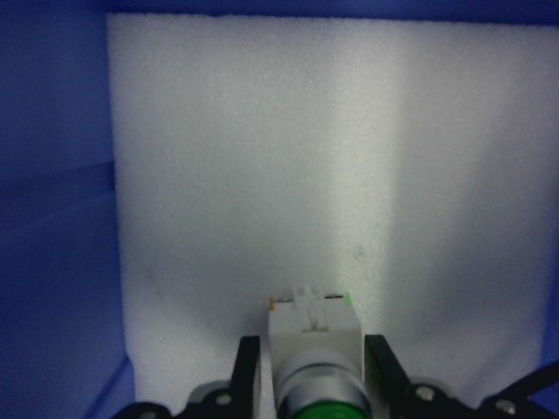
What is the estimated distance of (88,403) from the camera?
0.15m

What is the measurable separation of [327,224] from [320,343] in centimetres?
5.3

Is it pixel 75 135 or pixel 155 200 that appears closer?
pixel 75 135

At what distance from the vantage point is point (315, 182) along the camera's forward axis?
0.549 ft

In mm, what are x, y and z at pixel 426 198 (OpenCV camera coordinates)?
(60, -4, 169)

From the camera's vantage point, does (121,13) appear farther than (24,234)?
Yes

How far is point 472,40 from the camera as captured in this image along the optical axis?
15.7 centimetres

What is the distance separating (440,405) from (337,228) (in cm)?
8.1

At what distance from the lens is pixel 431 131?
0.16m

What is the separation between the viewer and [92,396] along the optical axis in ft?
0.51

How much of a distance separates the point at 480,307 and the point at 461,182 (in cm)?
5.7

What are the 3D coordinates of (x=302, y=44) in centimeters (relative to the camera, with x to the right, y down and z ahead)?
(0.8, -6.4, 15.7)

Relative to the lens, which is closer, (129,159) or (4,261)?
(4,261)

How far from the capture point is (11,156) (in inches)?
4.29

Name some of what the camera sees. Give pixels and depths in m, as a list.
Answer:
- button [313,346]: 0.135 m

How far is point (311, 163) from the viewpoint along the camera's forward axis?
0.17 m

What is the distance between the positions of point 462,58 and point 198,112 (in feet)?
0.35

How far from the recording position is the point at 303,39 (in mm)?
156
